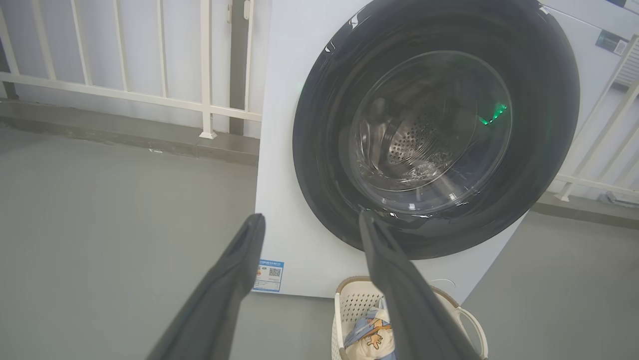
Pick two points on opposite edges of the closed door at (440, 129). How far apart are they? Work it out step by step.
Actual size: about 47.3 cm
Endpoints: (293, 129), (573, 129)
Size in the image = 573 - 293 = 280 px
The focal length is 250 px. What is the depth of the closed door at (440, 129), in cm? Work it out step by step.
Depth = focal length * actual size / size in the image = 250 * 47.3 / 280 = 42.2 cm
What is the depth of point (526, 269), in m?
0.966
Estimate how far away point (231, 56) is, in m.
1.145
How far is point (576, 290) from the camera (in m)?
0.910
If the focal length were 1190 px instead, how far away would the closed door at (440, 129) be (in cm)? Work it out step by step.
Depth = focal length * actual size / size in the image = 1190 * 47.3 / 280 = 201.0 cm
